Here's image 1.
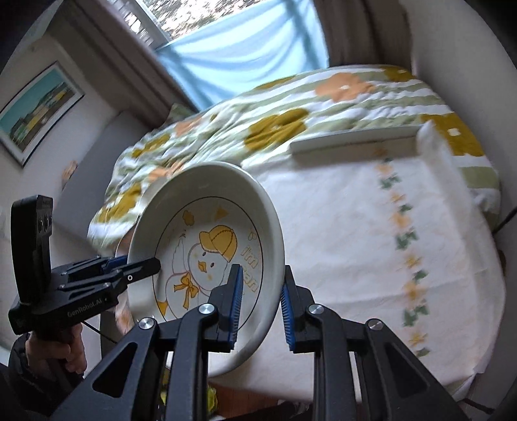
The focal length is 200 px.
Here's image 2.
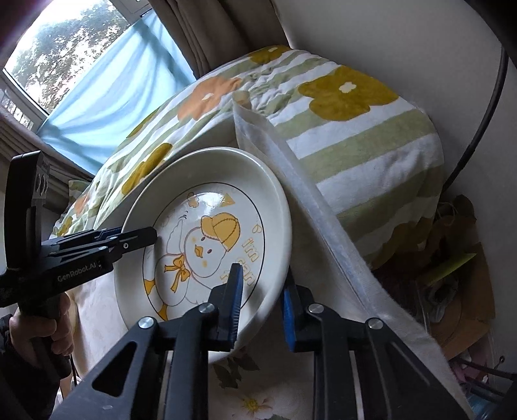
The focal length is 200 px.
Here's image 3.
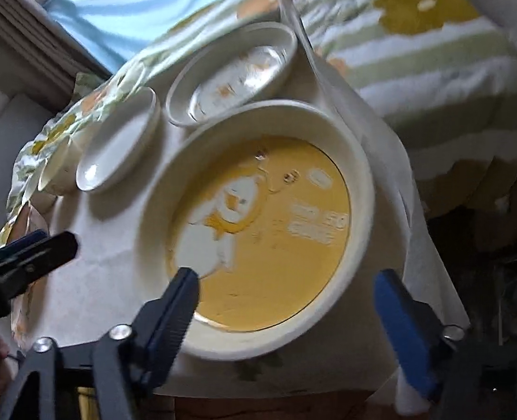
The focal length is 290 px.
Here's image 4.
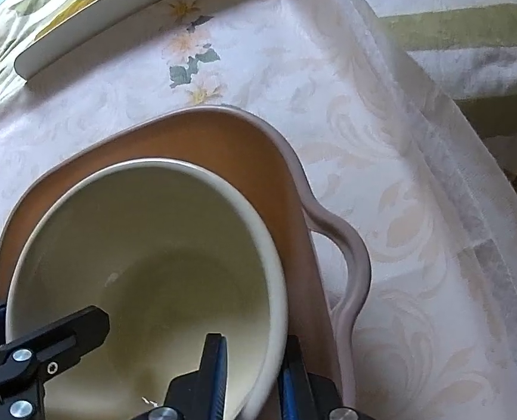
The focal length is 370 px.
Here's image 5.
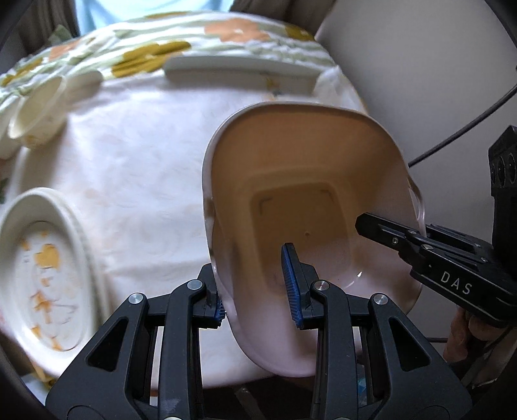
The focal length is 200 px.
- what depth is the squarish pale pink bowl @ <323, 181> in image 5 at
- About 15.8 centimetres from the camera.
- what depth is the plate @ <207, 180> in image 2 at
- 18.0 centimetres or so.
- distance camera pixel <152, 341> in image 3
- It's roughly 7.2 centimetres from the lens.
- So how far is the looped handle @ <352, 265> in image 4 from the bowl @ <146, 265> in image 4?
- About 9.4 centimetres, straight-line.
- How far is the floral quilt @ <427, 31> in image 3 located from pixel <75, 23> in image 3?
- Straight line: 174.3 centimetres.
